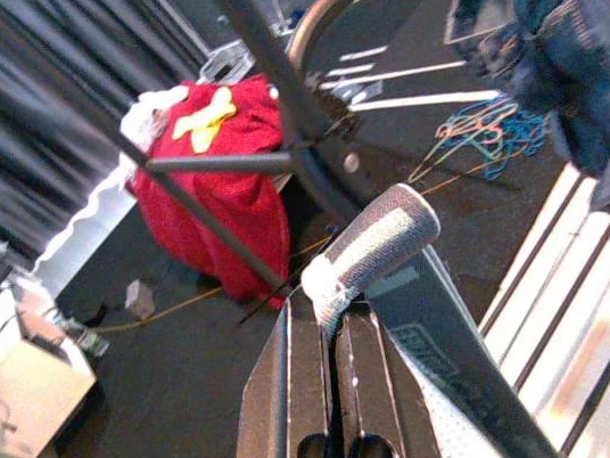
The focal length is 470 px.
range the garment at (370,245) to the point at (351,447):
3.6 cm
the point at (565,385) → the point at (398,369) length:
99.2 cm
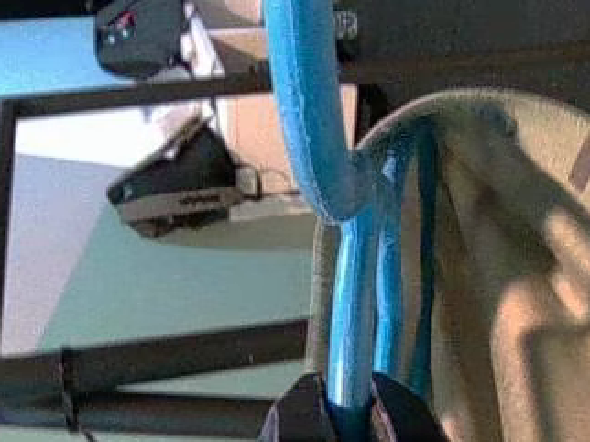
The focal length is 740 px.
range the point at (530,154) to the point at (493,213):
1.5 cm
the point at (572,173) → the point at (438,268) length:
3.2 cm
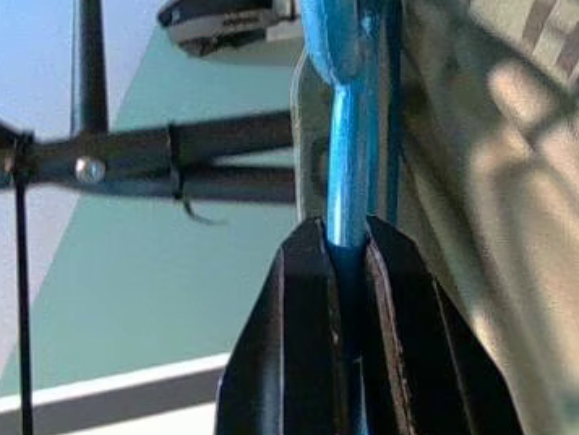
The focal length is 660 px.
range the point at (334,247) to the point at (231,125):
17.1 cm
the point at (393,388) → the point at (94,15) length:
41.4 cm
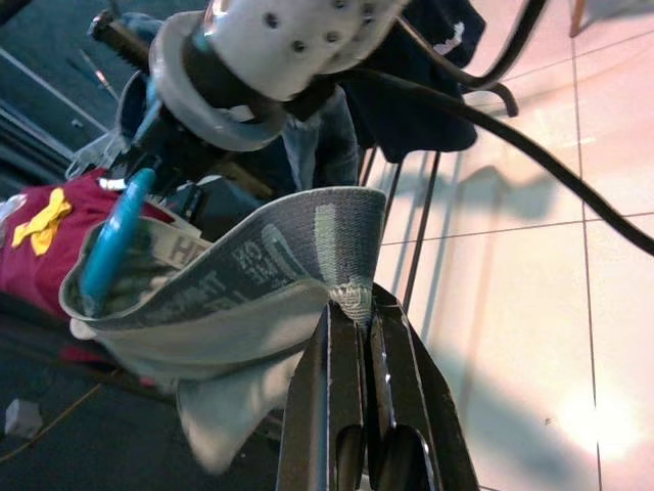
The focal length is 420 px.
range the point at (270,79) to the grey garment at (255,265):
8.9 cm
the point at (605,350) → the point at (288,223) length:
84.9 cm
